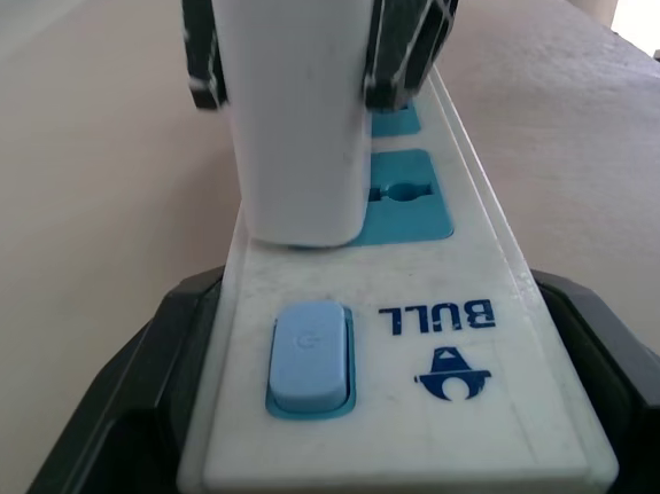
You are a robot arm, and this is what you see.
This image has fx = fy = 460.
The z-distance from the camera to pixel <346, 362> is seven centimetres.
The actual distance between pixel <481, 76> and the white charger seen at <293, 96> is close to eighteen centimetres.
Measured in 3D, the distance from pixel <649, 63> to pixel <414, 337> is twenty-two centimetres.
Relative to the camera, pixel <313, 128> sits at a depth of seven centimetres.
